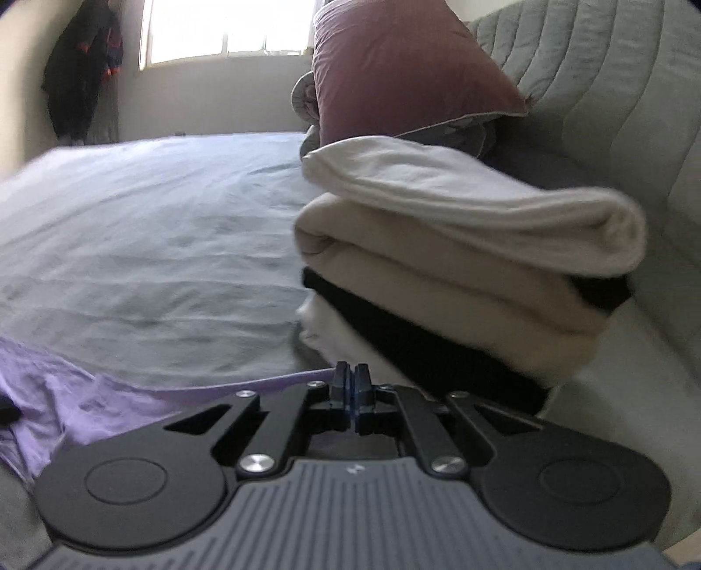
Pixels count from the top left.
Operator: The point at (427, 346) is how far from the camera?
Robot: Somewhere near 163 mm.
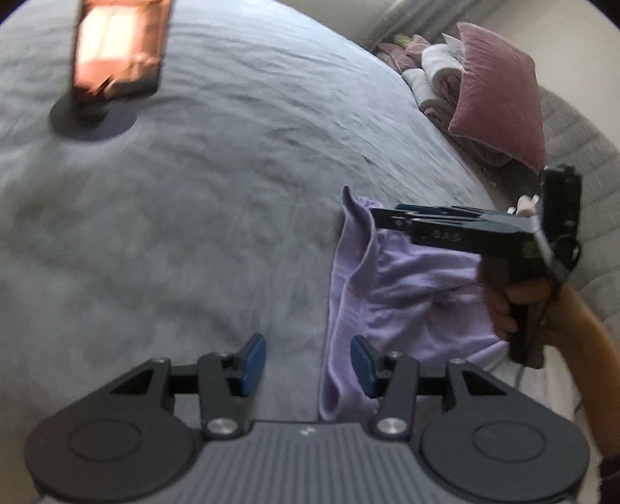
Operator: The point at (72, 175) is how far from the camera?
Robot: Somewhere near 131 mm.
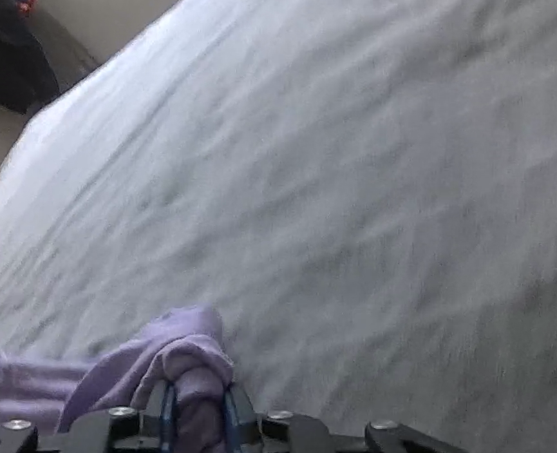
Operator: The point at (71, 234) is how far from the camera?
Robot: Somewhere near 523 mm.
